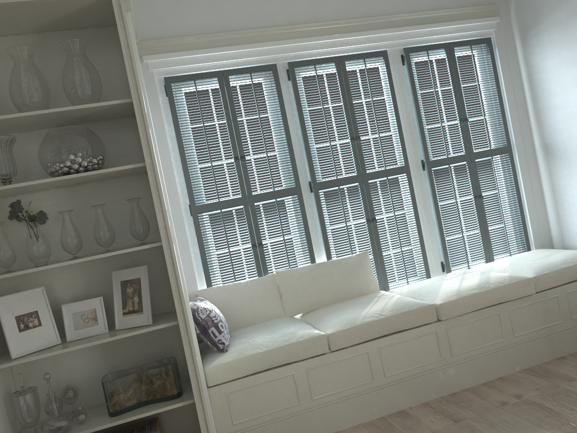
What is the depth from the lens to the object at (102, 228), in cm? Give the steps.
Edge pixels: (100, 204), (107, 251)
Actual span across the view ≈ 25.2 cm
Span in pixels = sqrt((107 - 100)^2 + (251 - 204)^2) = 48 px
Focal length ≈ 500 px
Depth = focal length * actual span / span in pixels = 500 * 25.2 / 48 = 262.5 cm
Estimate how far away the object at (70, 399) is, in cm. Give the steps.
Edge pixels: (75, 387), (69, 411)
Actual span across the view ≈ 13.5 cm
Span in pixels = sqrt((75 - 69)^2 + (411 - 387)^2) = 25 px
Depth = focal length * actual span / span in pixels = 500 * 13.5 / 25 = 270.0 cm
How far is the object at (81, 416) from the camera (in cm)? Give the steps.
Edge pixels: (80, 406), (80, 423)
Actual span across the view ≈ 8.9 cm
Span in pixels = 423 - 406 = 17 px
Depth = focal length * actual span / span in pixels = 500 * 8.9 / 17 = 261.8 cm
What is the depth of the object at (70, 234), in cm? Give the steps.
Edge pixels: (63, 210), (76, 258)
Actual span across the view ≈ 25.5 cm
Span in pixels = sqrt((76 - 63)^2 + (258 - 210)^2) = 50 px
Depth = focal length * actual span / span in pixels = 500 * 25.5 / 50 = 255.0 cm
